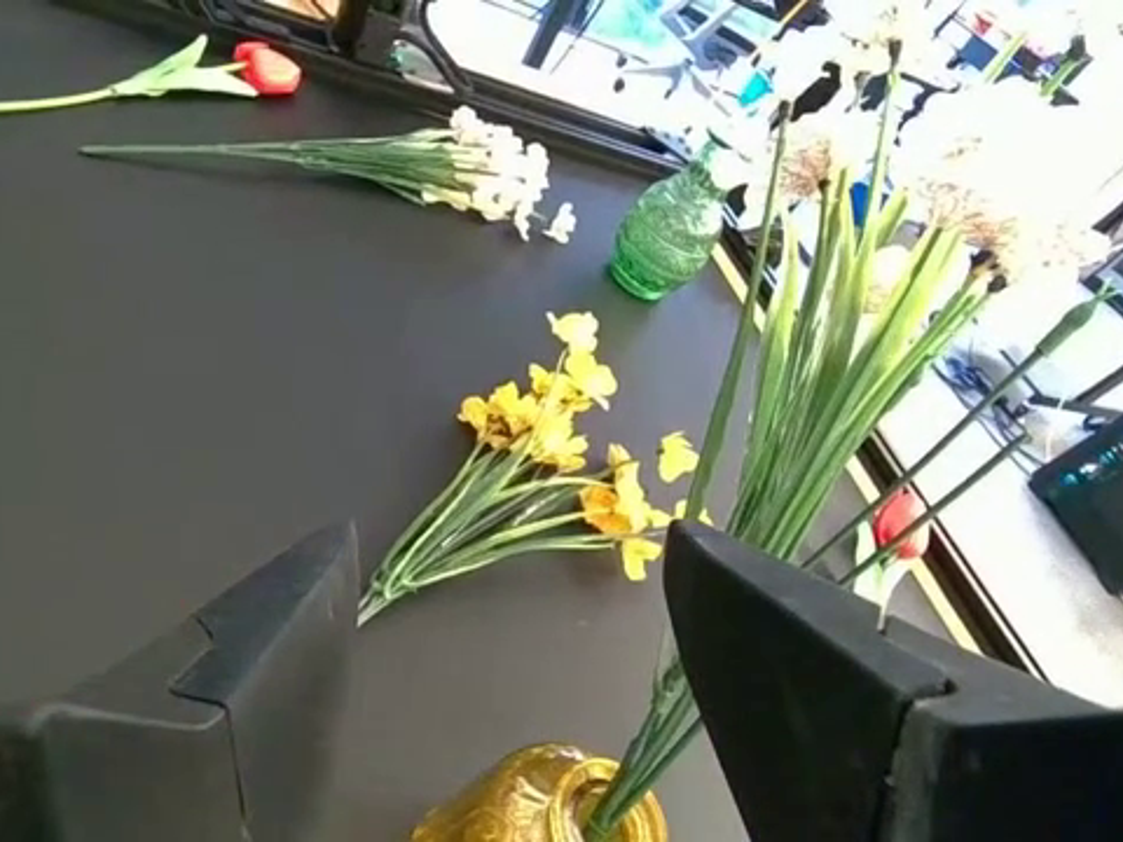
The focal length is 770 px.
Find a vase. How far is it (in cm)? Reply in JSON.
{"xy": [672, 221], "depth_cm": 58.1}
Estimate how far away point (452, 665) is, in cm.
33.9
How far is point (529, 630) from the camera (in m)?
0.368
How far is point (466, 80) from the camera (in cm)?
71.4
